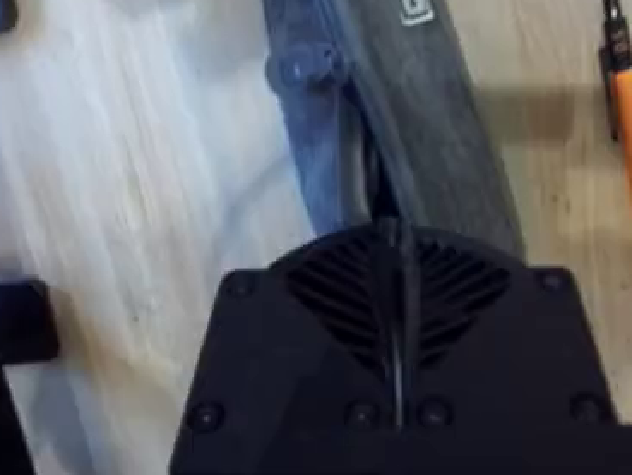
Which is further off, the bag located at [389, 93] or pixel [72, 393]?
pixel [72, 393]
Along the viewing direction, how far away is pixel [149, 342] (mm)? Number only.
361
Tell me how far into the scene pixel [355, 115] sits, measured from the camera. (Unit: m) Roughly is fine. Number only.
0.21
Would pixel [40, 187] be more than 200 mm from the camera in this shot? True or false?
True
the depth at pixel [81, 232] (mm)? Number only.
355
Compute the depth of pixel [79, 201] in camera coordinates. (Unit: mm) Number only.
351
